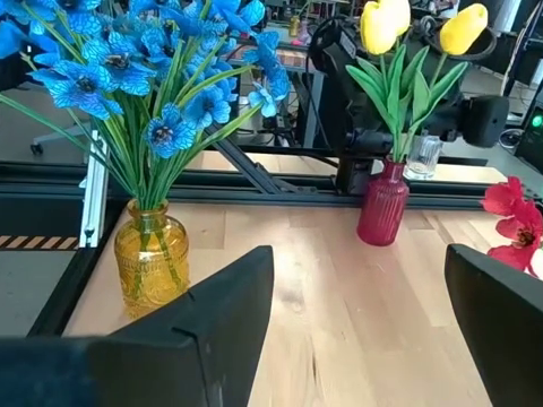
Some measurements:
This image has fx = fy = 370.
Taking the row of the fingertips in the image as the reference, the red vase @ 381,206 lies above it.
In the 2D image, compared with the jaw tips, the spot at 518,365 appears lower.
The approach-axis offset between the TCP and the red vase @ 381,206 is 14.9 inches.
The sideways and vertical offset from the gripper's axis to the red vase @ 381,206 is 2.9 inches right and 5.1 inches down.
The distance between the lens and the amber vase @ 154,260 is 13.4 inches.
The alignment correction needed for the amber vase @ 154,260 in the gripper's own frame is 6.5 inches left and 4.5 inches down.
